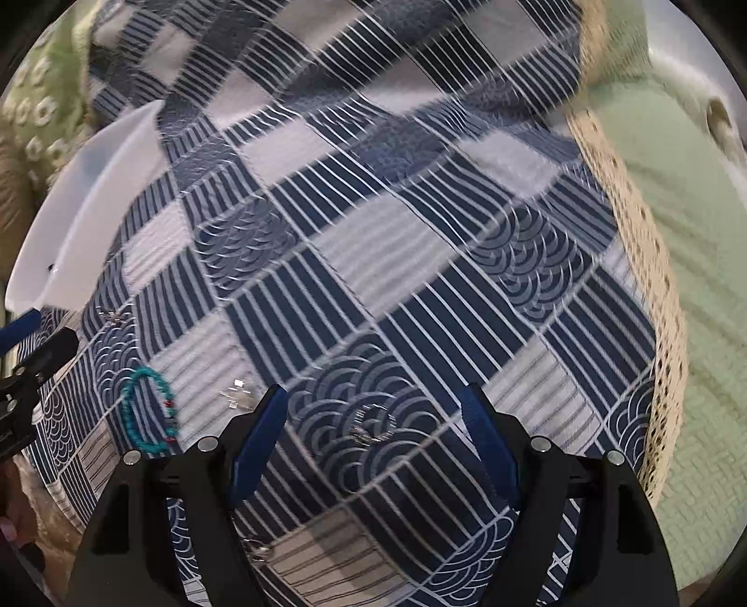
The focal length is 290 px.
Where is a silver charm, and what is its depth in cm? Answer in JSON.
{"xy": [359, 433], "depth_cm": 14.8}
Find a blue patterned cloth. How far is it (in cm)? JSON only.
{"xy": [367, 218], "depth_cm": 19.6}
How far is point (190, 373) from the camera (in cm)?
16.0
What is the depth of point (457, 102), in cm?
24.0
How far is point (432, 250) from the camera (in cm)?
18.3
